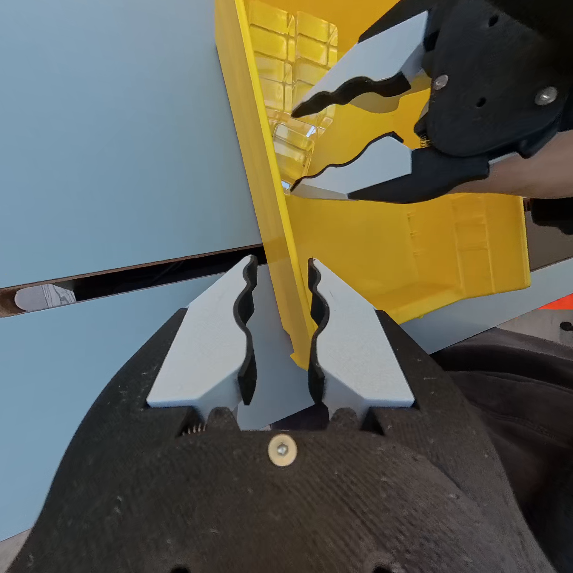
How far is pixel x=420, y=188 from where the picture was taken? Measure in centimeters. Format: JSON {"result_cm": 12.9}
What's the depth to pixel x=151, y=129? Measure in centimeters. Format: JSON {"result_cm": 19.7}
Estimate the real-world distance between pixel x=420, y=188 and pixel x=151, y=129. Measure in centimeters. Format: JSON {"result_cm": 20.9}
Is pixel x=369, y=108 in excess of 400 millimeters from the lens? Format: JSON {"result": false}
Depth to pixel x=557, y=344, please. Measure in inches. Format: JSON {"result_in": 11.6}
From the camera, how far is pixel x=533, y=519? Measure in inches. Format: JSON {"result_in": 6.4}
